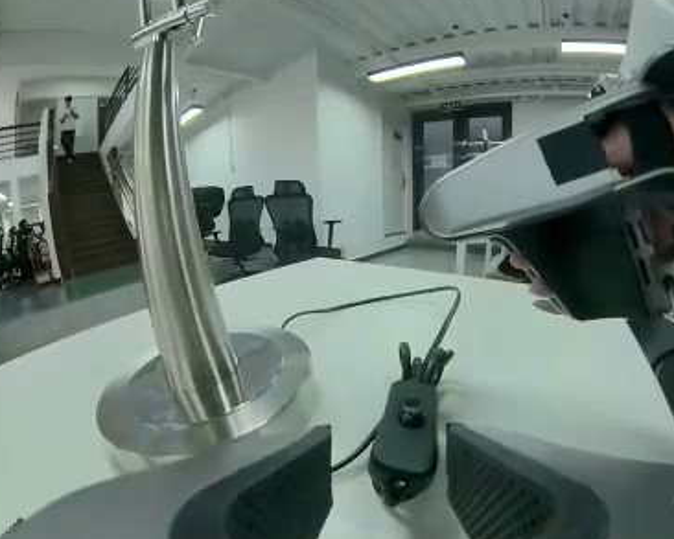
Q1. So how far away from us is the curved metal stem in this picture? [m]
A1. Around 0.15 m.

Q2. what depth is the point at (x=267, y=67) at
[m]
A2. Looks like 3.44 m.

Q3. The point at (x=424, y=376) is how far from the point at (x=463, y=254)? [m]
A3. About 1.52 m, straight-line.

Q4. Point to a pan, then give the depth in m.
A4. I don't see a pan.

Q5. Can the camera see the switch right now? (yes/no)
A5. yes

